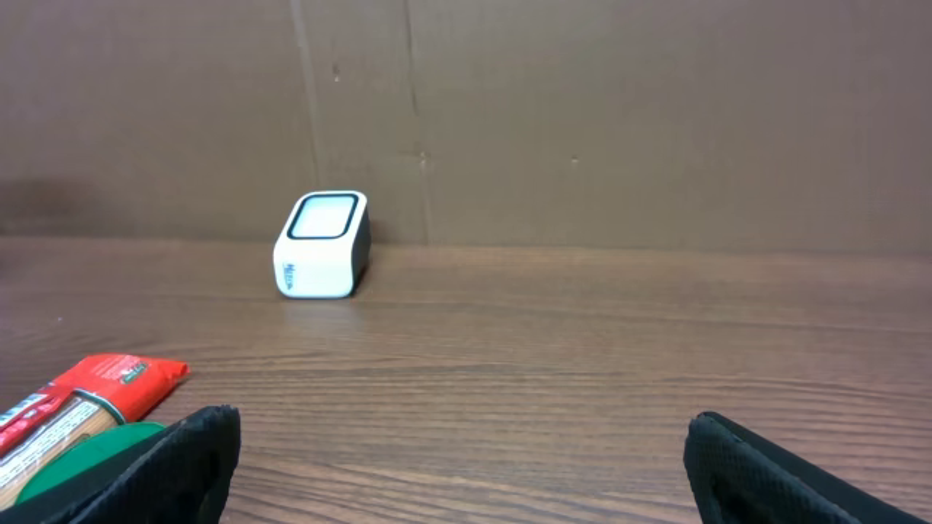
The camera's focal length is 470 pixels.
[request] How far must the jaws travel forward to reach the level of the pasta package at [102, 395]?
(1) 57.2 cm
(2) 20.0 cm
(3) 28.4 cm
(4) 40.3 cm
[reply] (2) 20.0 cm
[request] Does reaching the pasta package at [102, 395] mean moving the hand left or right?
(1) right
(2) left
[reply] (2) left
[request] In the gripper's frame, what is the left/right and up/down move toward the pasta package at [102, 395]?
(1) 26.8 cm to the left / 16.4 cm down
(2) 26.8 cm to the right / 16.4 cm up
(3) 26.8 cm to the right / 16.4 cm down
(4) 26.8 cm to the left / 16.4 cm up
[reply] (1) 26.8 cm to the left / 16.4 cm down
